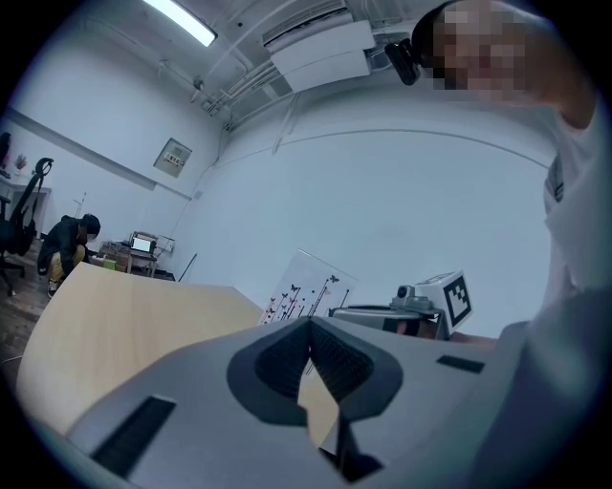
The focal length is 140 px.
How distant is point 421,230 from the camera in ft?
1.789

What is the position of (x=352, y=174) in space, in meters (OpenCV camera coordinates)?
(0.275, -0.418, 0.779)

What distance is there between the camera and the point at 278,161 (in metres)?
1.155

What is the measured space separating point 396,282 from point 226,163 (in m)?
2.412

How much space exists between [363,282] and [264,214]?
83.5 centimetres

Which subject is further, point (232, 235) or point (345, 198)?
point (232, 235)

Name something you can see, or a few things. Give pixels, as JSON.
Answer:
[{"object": "white card", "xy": [304, 286]}]

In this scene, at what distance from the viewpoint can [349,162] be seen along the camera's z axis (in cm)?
80.4

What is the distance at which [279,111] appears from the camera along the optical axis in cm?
151.8

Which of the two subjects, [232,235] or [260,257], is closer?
[260,257]

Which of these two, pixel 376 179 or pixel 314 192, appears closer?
pixel 376 179

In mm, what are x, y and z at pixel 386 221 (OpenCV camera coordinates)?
(387, -115, 632)

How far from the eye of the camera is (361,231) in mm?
682

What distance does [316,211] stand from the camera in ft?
2.758

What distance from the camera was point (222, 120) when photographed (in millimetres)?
1920

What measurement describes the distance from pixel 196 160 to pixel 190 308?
2547mm

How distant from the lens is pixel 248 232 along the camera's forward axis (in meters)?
1.115

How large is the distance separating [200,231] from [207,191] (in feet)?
2.271
